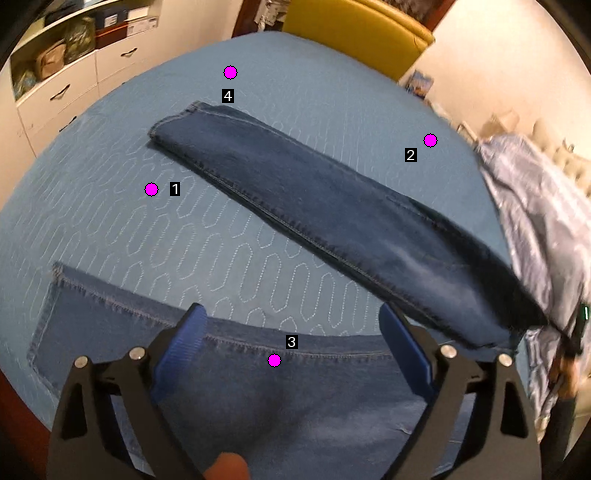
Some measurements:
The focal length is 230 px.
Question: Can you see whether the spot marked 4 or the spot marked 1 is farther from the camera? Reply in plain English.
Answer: In terms of distance to the camera, between the spot marked 4 and the spot marked 1 the larger belongs to the spot marked 4.

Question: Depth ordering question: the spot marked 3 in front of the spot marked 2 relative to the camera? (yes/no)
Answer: yes

